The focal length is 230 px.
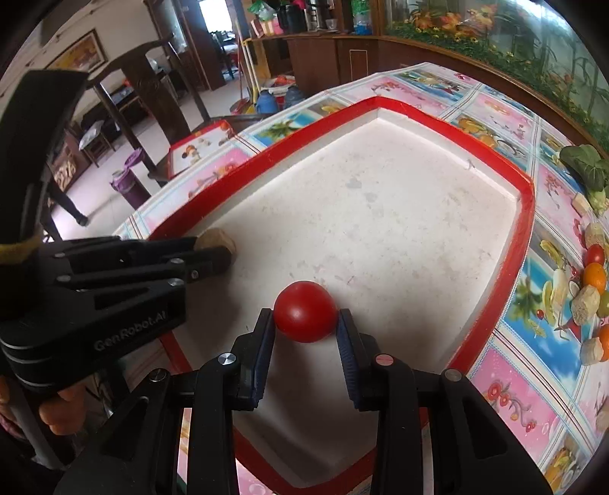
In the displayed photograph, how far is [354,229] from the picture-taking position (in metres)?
0.16

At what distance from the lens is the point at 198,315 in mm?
142

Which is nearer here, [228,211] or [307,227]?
[307,227]

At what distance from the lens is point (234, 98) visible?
2.19 metres

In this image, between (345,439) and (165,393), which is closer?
(165,393)

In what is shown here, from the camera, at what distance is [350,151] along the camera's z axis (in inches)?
8.06

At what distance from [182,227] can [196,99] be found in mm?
978

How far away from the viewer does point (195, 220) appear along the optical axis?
173mm

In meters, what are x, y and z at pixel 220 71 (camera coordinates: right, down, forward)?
(-1.223, -2.725, 2.543)

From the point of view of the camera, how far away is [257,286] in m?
0.15

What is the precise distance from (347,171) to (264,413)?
7.47 inches

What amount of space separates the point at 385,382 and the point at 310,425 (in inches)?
2.54

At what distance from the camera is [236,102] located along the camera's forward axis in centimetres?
182.7

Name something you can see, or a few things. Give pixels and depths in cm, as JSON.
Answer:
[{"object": "red tomato", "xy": [306, 310], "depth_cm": 10.2}, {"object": "fruit", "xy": [219, 238], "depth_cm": 15.3}]

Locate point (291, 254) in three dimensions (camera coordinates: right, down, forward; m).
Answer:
(-0.007, 0.000, 0.156)

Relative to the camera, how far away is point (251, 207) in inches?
7.29

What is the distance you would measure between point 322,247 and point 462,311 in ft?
0.34

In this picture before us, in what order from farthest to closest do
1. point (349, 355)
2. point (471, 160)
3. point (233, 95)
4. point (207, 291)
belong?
point (233, 95) > point (471, 160) > point (207, 291) > point (349, 355)
